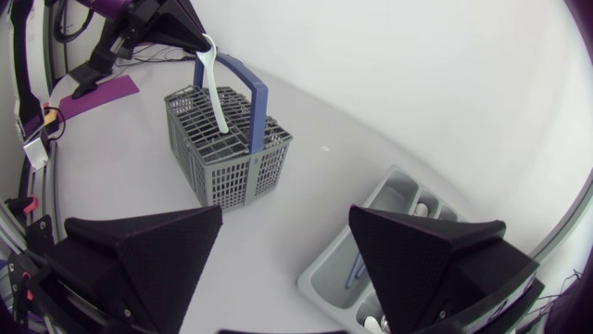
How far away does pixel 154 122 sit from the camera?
46.7cm

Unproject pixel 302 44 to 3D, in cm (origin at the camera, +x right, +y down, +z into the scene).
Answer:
(5.8, -45.1, 76.2)

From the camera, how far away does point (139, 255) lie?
0.039 metres

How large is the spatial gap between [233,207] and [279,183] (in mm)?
112

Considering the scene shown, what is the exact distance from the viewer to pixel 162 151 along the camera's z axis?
0.398 metres

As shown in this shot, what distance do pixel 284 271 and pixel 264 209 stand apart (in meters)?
0.116

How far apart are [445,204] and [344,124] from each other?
0.415 meters

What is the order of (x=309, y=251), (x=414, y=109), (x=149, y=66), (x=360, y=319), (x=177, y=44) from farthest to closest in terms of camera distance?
(x=149, y=66) → (x=414, y=109) → (x=309, y=251) → (x=360, y=319) → (x=177, y=44)

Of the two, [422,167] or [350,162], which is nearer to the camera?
[350,162]

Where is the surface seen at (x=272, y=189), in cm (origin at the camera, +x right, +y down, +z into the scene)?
(-2.8, 6.2, 39.2)

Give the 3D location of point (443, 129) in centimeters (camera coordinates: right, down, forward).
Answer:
(50.2, -8.7, 54.4)

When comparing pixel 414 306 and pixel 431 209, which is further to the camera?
pixel 431 209

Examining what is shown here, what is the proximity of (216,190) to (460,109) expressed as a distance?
0.696 metres

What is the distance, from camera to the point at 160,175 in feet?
1.147

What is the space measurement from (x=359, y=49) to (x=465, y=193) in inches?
24.97

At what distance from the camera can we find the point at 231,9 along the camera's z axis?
91.8cm

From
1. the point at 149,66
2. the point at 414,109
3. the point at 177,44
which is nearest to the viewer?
the point at 177,44

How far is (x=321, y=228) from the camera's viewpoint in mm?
346

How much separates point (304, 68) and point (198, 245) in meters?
0.836

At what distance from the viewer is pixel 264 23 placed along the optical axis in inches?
32.70

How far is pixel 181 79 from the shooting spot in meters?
0.714

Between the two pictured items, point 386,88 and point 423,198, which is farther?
point 386,88

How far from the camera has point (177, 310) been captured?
0.049 metres
